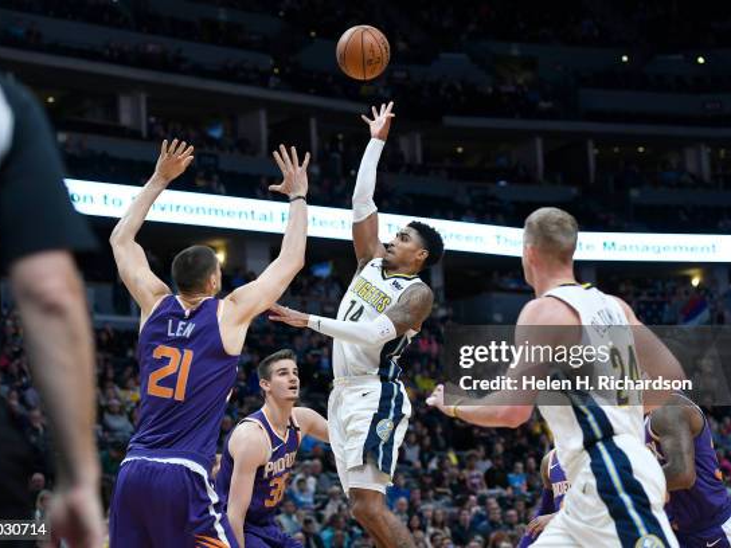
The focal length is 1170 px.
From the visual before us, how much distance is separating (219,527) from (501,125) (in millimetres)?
32018

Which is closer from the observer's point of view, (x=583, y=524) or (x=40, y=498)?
(x=583, y=524)

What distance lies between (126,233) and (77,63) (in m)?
23.9

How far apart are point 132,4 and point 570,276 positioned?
96.1ft

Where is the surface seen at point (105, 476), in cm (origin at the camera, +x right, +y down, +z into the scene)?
(-288, 224, 1299)

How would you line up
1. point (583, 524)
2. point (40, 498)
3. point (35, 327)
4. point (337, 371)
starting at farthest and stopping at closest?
point (40, 498) → point (337, 371) → point (583, 524) → point (35, 327)

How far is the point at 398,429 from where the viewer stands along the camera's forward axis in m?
7.59

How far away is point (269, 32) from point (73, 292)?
112 feet

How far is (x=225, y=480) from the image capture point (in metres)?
7.45

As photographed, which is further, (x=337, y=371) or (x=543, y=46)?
(x=543, y=46)

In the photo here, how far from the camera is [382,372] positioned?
7679 mm

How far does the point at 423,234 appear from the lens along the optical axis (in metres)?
8.04

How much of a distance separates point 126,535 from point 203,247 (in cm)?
145

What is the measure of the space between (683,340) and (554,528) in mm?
25674

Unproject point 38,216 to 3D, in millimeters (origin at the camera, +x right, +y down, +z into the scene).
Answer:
(-674, -118, 2412)

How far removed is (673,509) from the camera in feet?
23.3

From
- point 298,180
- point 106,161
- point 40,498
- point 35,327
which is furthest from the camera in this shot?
point 106,161

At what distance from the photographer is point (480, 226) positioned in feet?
99.7

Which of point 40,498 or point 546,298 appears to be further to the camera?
point 40,498

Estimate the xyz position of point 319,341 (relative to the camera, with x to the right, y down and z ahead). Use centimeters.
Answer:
(-95, 139, 2400)

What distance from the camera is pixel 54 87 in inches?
1204

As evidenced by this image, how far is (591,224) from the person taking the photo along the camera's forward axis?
34.2 metres

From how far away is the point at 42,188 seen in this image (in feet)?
7.98
